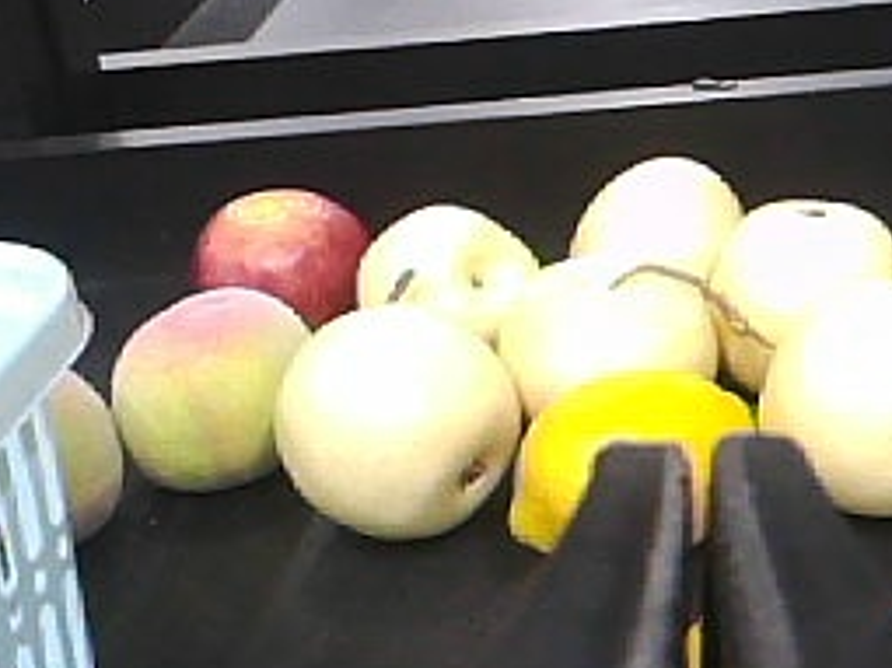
Is the apple at (400, 407) more than 16 cm in width? (Y/N)
N.
the depth at the apple at (400, 407)?
59.9 cm.
